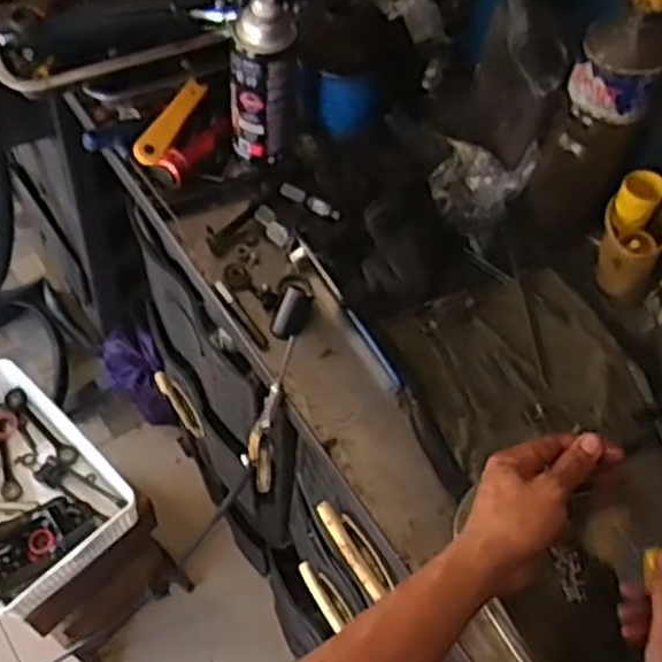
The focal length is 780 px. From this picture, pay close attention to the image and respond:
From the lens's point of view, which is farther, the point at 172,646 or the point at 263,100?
the point at 172,646

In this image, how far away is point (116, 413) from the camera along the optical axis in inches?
65.66

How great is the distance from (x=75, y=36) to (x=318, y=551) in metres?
0.632

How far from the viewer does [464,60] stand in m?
0.969

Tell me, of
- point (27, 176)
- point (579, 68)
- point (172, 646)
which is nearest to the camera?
point (579, 68)

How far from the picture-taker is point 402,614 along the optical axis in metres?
0.474

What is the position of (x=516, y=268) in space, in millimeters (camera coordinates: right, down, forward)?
(193, -60, 855)

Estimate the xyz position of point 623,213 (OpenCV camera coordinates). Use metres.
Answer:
(0.283, -0.108, 0.805)

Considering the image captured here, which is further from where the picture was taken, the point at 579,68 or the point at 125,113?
the point at 125,113

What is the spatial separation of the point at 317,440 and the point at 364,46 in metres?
0.456

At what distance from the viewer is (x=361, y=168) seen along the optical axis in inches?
36.11

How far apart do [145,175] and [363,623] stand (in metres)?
0.580

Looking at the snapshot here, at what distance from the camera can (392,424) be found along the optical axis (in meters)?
0.770

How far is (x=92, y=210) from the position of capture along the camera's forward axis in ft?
4.827

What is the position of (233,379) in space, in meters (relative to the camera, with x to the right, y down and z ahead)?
(-0.111, 0.059, 0.884)

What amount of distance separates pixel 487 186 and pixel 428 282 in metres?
0.133

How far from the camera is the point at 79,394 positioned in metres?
1.669

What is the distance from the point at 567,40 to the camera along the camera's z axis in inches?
30.22

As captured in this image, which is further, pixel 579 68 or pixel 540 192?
pixel 540 192

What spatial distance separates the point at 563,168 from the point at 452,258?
0.135 metres

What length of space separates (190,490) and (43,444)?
0.467m

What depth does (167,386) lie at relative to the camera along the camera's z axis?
1.122 metres

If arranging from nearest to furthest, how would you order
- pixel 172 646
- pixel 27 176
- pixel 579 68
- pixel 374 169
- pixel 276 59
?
pixel 579 68, pixel 276 59, pixel 374 169, pixel 172 646, pixel 27 176
